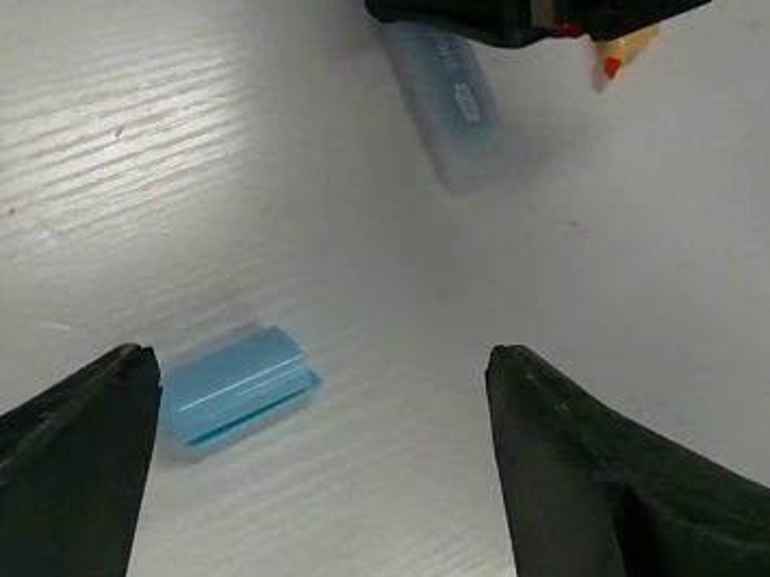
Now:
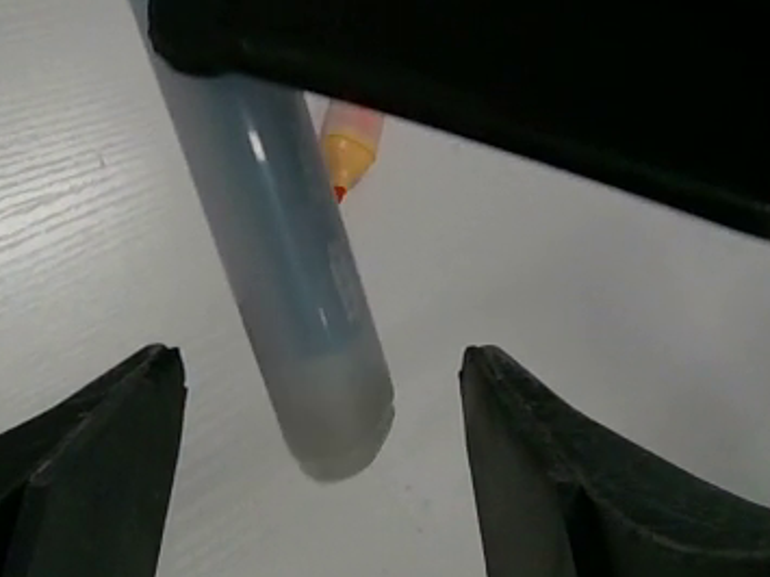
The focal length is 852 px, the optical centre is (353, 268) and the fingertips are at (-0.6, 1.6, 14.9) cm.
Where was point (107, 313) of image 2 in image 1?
[337, 175]
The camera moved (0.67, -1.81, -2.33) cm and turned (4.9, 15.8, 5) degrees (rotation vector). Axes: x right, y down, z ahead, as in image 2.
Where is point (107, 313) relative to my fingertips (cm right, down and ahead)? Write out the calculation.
In image 1: (337, 175)
Lens distortion: small
Corrected for the turn = (337, 175) rotated by (-4.9, -15.8, -5) degrees = (90, 258)
Shift in y = 258 − 313 = -55 px
Pixels from centre = 258 − 268 = -10 px
Depth = (focal length × move down − pixels from centre × move ahead) ÷ shift = (852 × (-1.81) − (-10) × (-2.33)) ÷ (-55) = (-1542.12 − 23.3) ÷ (-55) = -1565.42 ÷ (-55) = 28.5 cm
Right of the camera = (x − centre x) × depth ÷ focal length = (107 − 353) × 28.5 ÷ 852 = -8.2 cm
Down from the camera = (y − centre y) × depth ÷ focal length = (313 − 268) × 28.5 ÷ 852 = 1.5 cm
From the fingertips = (right, down, depth) − fingertips = (-8.2, 1.5, 28.5) − (-0.6, 1.6, 14.9) = (-7.6, -0.1, 13.6) cm
If I closed now, would that point be between the fingertips? no
